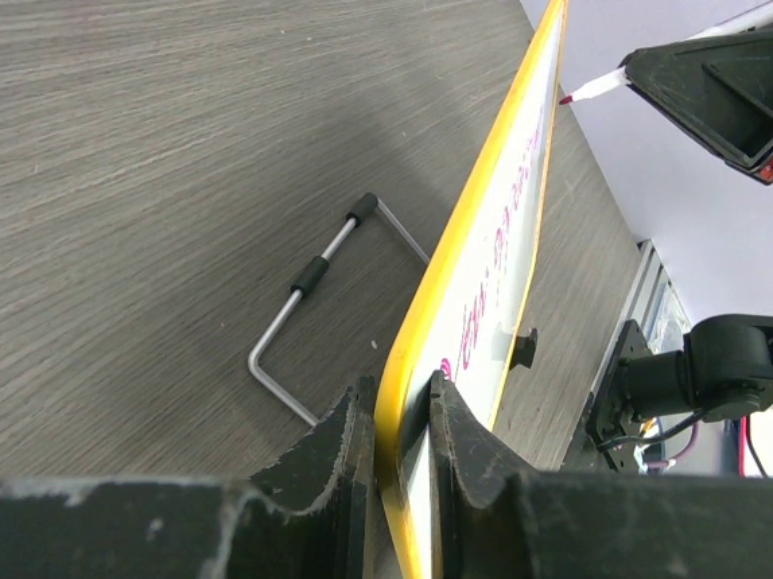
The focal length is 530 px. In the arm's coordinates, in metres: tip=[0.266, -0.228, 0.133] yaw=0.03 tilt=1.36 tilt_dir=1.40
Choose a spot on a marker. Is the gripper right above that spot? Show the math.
Marker: pixel (762, 18)
Going straight down, the gripper lands at: (211, 446)
Gap right in the image ≈ 0.151 m
Gap up in the image ≈ 0.197 m
Image right, in the arm's axes = (cos(yaw), sin(yaw)) = (cos(0.03), sin(0.03)) = (1.000, 0.030)
Image up, in the arm's axes = (-sin(yaw), cos(yaw)) = (-0.030, 1.000)
Move = gap right · image right + gap up · image up = 0.151 · (1.000, 0.030) + 0.197 · (-0.030, 1.000) = (0.145, 0.202) m
Target = tip + move = (0.266, -0.228) + (0.145, 0.202) = (0.411, -0.026) m
Length of the move = √(0.145² + 0.202²) = 0.249 m
Lined up (within 0.02 m)? 0.249 ≥ 0.02, so no
